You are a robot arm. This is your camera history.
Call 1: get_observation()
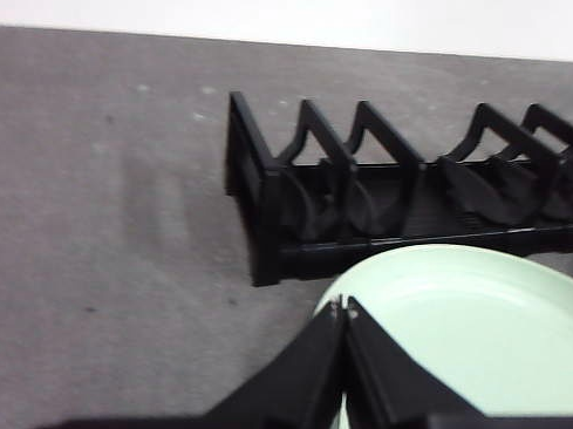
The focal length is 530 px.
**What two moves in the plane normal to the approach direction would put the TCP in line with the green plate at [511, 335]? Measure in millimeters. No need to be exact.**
right: 101 millimeters, down: 112 millimeters

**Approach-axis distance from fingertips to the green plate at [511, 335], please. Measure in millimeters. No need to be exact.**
158 millimeters

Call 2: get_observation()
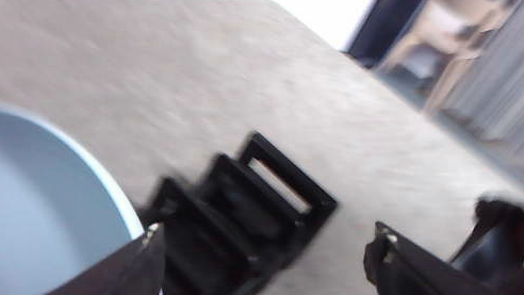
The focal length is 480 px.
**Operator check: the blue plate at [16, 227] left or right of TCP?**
left

